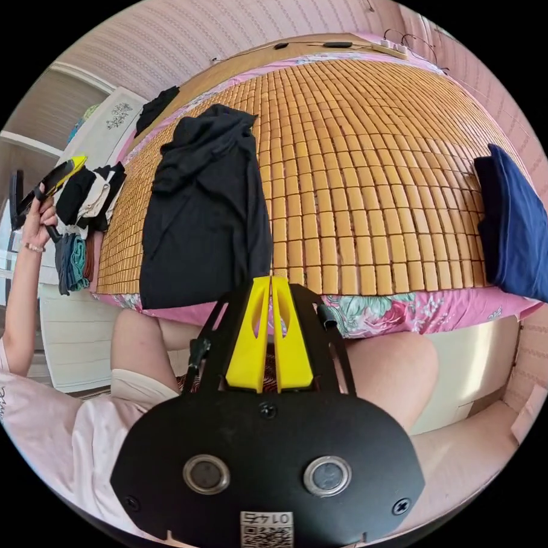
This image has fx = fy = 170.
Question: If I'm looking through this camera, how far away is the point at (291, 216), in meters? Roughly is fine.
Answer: 0.25

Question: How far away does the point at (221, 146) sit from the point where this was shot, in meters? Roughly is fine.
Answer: 0.31

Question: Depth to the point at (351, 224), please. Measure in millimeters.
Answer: 216

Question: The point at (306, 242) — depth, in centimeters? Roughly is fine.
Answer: 23

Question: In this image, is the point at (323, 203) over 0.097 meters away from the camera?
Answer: yes

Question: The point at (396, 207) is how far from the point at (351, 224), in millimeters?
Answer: 76

